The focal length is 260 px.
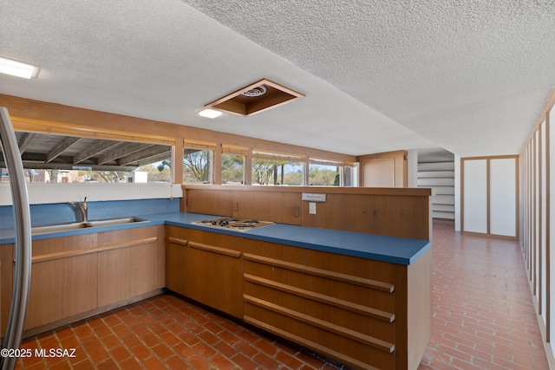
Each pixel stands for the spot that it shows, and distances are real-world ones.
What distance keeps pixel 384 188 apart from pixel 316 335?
3.90 ft

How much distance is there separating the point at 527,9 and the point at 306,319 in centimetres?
196

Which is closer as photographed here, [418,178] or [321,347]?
[321,347]

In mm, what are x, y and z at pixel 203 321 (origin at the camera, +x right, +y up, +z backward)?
(-691, -1278, -2455)

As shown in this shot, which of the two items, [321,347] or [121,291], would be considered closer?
[321,347]

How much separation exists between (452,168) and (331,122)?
6963 millimetres

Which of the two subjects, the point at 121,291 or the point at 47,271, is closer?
the point at 47,271

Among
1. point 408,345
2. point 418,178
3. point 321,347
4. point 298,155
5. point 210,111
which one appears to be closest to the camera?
point 408,345

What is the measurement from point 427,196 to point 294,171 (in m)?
5.03

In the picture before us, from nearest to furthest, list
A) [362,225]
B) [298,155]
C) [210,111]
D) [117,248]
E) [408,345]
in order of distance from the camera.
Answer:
[408,345] → [362,225] → [117,248] → [210,111] → [298,155]

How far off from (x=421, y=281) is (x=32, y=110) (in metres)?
4.04

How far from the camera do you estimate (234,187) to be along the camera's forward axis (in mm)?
3178

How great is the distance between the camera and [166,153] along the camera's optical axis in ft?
13.3

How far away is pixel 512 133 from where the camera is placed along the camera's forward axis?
342cm

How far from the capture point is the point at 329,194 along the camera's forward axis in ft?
7.82

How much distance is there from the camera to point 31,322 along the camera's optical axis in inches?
86.9

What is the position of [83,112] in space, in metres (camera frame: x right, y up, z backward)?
(-2.34, 0.88, -3.18)

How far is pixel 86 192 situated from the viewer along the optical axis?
307 centimetres

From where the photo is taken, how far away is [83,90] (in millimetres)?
2600

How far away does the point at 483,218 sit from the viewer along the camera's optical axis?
625 cm

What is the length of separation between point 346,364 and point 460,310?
1654 mm

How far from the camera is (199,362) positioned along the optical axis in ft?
6.23

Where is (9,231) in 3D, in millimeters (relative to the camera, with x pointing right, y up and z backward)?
(-2351, -410, -2307)
